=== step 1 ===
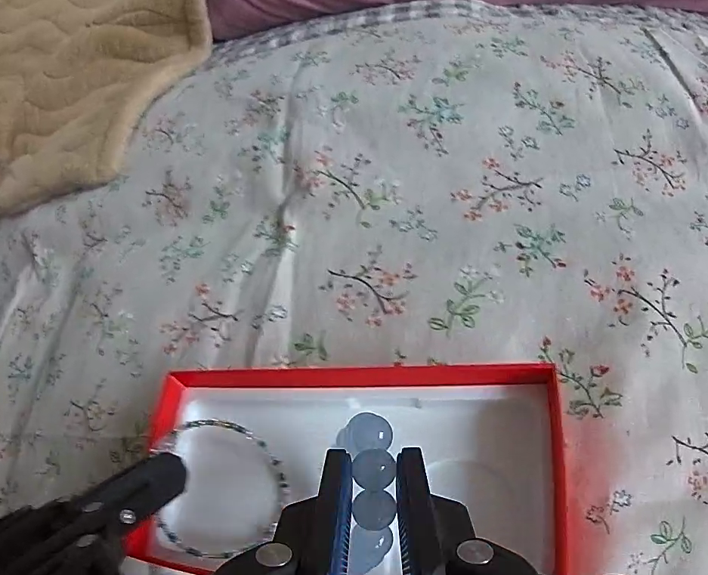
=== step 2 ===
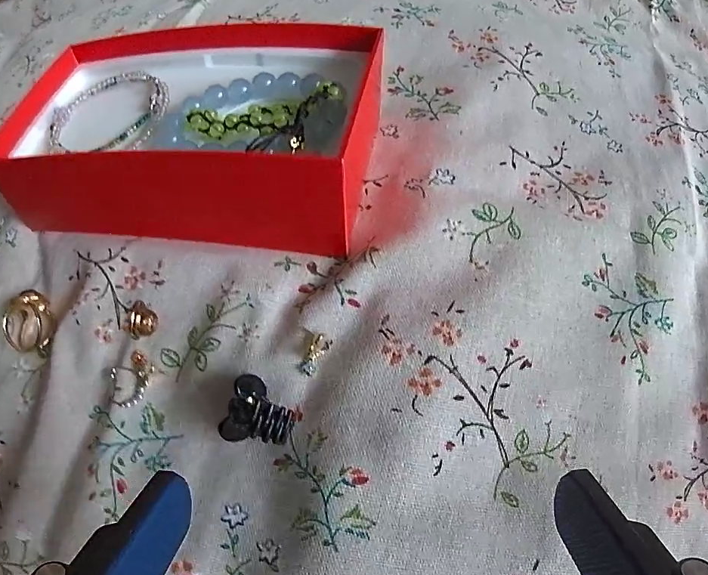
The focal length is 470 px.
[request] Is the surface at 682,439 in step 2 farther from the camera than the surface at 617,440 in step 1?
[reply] No
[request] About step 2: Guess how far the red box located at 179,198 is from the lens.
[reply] Roughly 17.4 cm
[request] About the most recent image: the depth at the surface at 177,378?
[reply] Roughly 17.3 cm
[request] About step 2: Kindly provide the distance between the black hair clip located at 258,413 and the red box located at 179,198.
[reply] Roughly 9.0 cm
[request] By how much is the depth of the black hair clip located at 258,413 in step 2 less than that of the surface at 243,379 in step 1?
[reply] 5.7 cm
